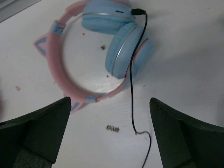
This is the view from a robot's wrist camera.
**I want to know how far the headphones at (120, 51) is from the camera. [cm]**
18 centimetres

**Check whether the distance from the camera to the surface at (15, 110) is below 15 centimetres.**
No

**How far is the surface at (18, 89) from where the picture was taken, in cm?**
35 centimetres

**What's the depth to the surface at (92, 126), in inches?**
12 inches

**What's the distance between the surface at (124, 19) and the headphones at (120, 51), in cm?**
5 centimetres

